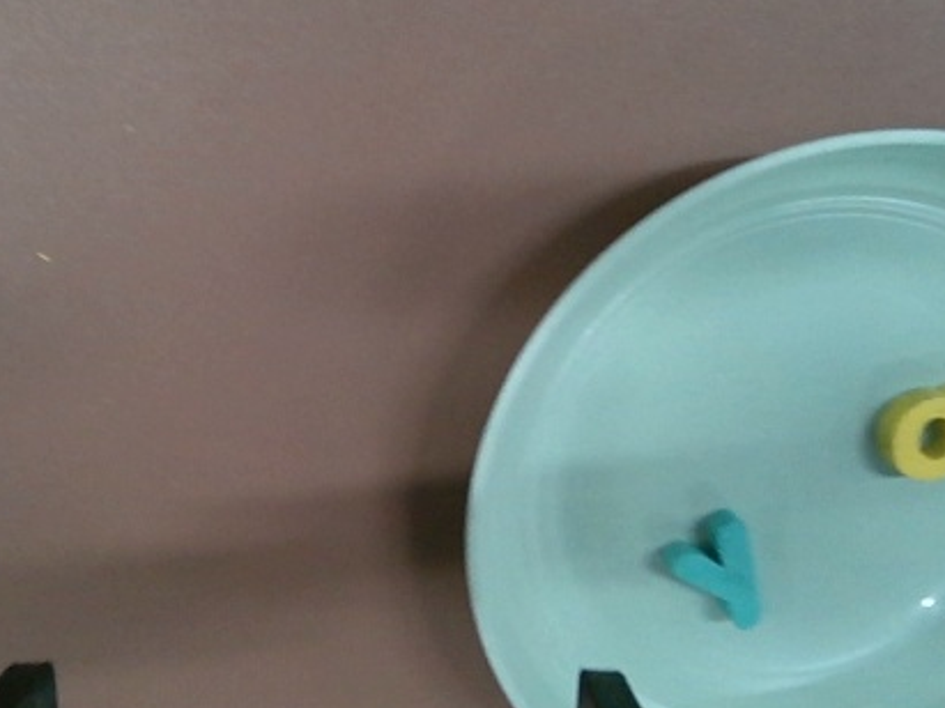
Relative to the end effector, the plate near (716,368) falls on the right.
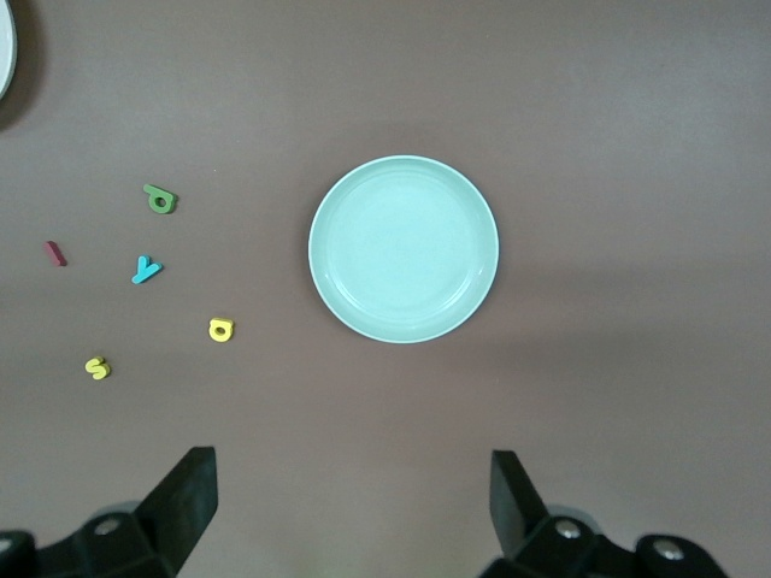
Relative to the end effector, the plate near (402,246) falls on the right.
